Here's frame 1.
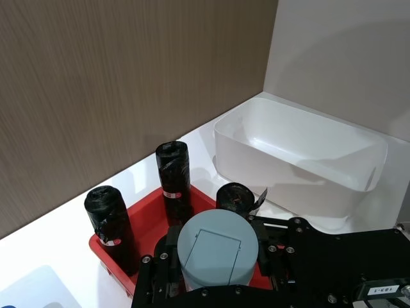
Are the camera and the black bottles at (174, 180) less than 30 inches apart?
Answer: Yep.
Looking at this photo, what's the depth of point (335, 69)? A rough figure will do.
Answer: About 28 inches.
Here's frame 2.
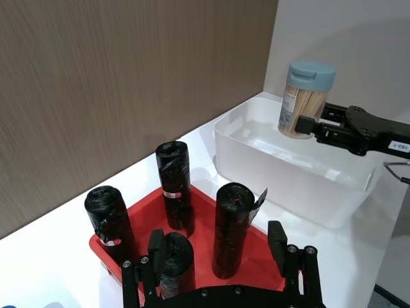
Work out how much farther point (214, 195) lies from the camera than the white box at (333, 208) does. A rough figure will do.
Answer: About 4 inches.
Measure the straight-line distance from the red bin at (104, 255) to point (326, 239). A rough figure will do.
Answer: About 14 inches.
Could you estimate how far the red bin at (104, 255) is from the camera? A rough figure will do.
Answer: About 13 inches.
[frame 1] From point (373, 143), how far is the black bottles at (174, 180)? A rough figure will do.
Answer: About 16 inches.
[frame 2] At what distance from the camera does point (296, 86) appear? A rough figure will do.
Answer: About 11 inches.
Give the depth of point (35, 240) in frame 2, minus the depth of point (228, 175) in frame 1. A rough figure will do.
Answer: -4 inches.
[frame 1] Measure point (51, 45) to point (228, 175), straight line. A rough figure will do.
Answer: About 15 inches.
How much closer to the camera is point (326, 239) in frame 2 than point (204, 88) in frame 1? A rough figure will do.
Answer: 9 inches.
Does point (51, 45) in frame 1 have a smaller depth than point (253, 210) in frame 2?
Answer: Nope.
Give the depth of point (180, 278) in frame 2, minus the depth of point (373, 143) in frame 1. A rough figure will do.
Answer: -10 inches.
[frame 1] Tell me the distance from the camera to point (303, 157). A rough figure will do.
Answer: About 24 inches.
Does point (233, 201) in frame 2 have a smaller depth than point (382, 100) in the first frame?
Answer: Yep.
